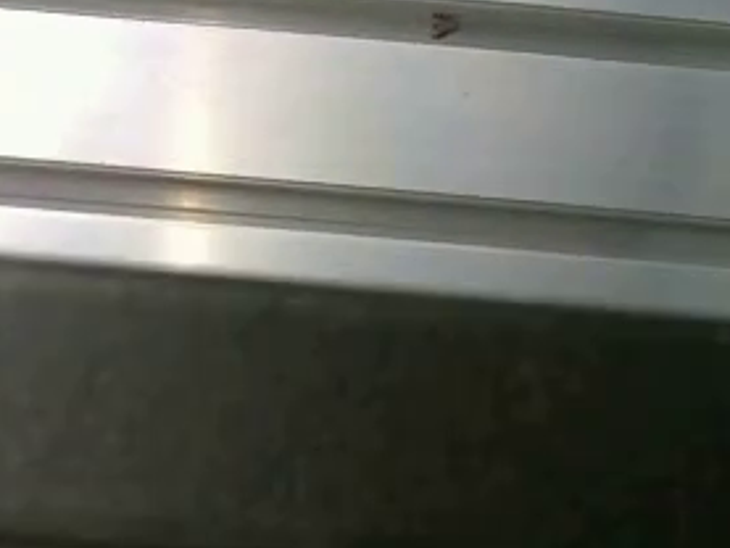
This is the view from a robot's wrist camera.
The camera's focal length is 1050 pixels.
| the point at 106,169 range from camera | 0.216m |
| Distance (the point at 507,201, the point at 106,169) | 0.080m |
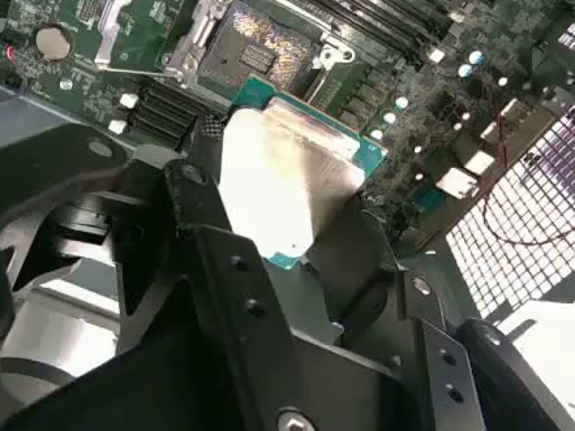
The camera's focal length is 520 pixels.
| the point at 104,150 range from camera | 0.101m |
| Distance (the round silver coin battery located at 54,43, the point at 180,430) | 0.296m |
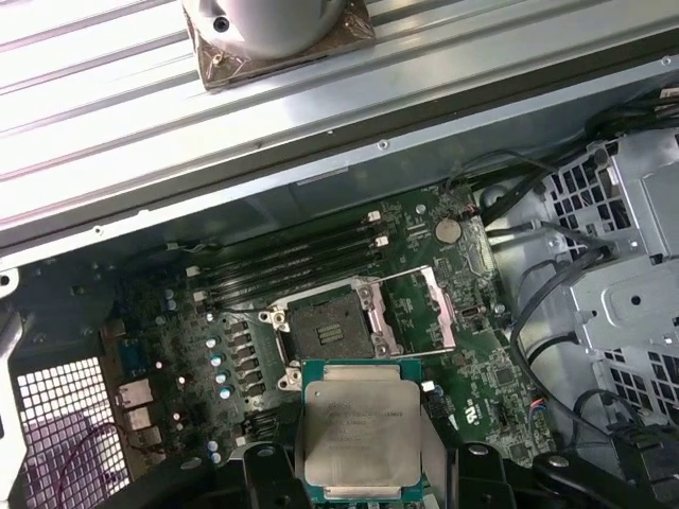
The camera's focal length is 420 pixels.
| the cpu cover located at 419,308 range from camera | 0.336m |
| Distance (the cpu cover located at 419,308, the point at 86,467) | 0.251m |
